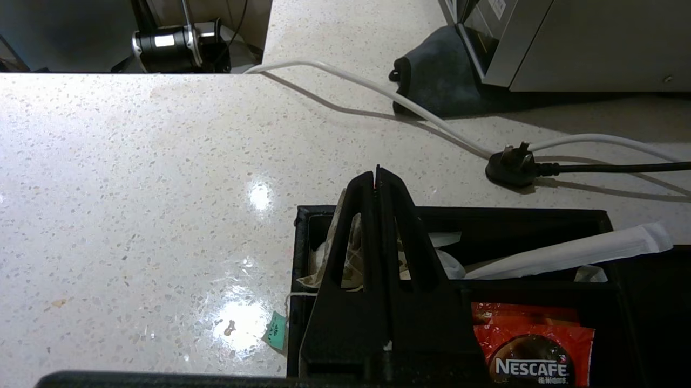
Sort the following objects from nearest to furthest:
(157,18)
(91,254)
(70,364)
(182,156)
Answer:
1. (70,364)
2. (91,254)
3. (182,156)
4. (157,18)

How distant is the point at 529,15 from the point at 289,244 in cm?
26.8

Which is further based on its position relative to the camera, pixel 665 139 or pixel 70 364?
pixel 665 139

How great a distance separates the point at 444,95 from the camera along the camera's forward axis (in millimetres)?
345

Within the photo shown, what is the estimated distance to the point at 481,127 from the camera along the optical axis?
347 mm

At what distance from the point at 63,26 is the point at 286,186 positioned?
5.384 feet

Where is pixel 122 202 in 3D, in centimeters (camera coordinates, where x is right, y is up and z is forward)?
(-18.2, -0.7, 27.9)

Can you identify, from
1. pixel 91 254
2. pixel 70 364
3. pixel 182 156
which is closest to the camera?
pixel 70 364

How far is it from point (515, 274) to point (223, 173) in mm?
235

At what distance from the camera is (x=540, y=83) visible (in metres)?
0.336

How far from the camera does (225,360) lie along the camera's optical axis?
0.214 meters

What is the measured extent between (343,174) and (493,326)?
169 mm

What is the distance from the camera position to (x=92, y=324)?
225mm

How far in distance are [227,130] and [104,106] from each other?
128 millimetres

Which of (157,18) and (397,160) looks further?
(157,18)

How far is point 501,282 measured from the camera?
17.4cm

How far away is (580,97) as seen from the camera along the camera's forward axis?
1.187 ft

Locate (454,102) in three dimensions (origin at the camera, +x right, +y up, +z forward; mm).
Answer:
(106, 92, 347)

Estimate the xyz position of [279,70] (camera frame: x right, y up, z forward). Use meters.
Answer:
(-0.075, 0.136, 0.385)

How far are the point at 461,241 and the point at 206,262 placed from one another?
177 millimetres

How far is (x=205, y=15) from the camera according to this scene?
1.413 metres

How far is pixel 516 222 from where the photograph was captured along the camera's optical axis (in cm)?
18.3
